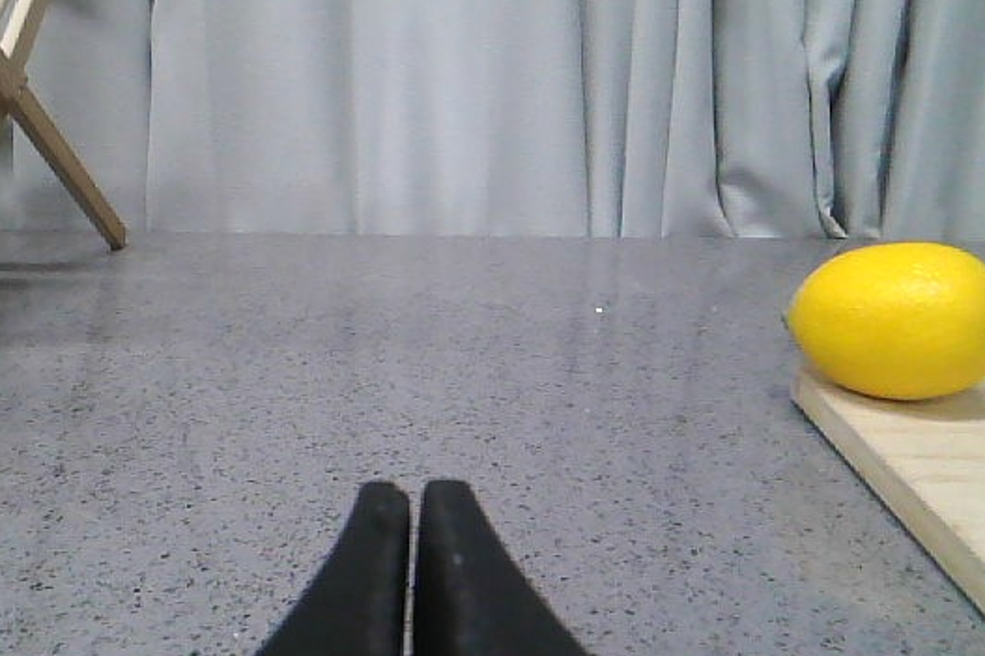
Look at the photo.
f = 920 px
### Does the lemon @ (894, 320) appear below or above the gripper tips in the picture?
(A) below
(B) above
B

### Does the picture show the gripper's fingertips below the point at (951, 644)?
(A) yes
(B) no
B

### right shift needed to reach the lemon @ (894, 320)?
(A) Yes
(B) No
A

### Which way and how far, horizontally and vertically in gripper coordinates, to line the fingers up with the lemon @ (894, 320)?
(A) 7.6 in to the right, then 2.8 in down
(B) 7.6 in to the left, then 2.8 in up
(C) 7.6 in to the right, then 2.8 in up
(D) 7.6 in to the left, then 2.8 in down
A

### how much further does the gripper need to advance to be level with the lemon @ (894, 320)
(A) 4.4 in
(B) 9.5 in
B

